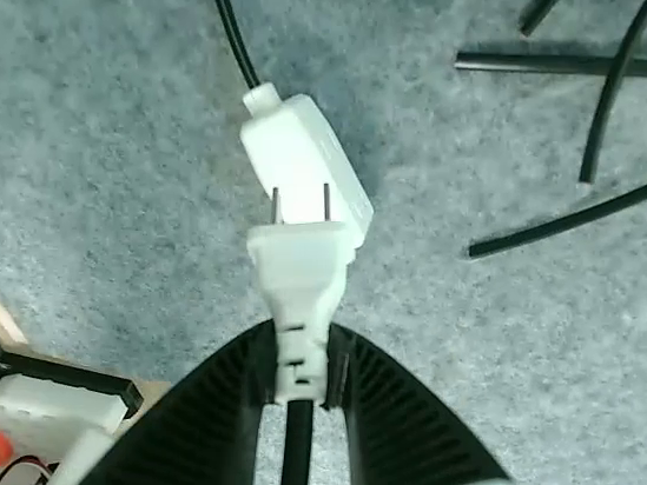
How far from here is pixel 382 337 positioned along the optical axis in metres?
0.22

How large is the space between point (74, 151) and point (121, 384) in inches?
4.34

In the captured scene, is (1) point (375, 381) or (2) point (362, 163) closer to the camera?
(1) point (375, 381)

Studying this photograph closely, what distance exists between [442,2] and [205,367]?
4.89 inches

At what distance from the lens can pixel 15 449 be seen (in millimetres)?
248

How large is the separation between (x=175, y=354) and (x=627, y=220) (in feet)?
0.62

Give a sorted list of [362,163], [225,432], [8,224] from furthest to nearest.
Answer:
[8,224]
[362,163]
[225,432]

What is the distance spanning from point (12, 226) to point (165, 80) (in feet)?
0.29

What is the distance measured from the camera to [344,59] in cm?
16.9

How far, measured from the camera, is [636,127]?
16.9 centimetres

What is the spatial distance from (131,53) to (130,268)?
84 millimetres

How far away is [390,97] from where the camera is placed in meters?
0.17

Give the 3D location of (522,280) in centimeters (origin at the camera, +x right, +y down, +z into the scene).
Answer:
(7.6, 1.5, 20.1)

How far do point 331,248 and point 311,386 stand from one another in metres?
0.03

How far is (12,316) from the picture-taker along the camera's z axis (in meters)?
0.23

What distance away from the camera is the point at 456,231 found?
19.4 cm

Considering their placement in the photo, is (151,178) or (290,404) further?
(151,178)

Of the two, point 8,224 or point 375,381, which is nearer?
point 375,381

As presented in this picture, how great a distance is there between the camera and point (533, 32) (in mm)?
159

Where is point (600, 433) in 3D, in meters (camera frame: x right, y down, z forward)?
(0.124, 0.086, 0.234)

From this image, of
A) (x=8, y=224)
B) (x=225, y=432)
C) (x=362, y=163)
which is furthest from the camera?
(x=8, y=224)

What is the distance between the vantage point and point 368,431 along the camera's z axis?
9.6 centimetres

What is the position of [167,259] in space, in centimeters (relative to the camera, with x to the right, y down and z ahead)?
(-6.1, 0.7, 21.2)
